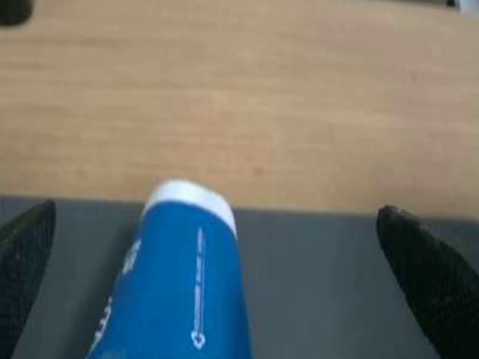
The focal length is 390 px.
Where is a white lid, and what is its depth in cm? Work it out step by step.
Position in the image: (176, 190)
Edges: (151, 193), (233, 213)
Apparent size = sqrt((233 - 151)^2 + (213 - 193)^2) = 84 px
Actual size: about 4.4 cm
Depth = focal length * actual size / apparent size = 390 * 4.4 / 84 = 20.4 cm
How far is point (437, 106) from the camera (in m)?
0.36
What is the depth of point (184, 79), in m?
0.33
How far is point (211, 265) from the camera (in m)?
0.17
